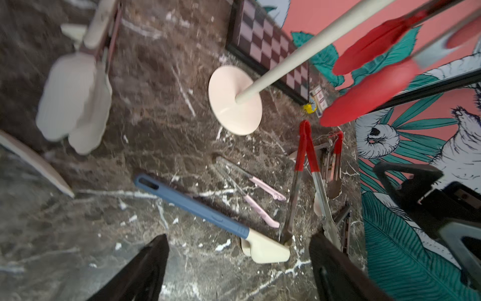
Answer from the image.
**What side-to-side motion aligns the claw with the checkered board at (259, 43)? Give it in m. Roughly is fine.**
Right: 0.05 m

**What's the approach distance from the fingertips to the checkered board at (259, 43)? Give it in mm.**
386 mm

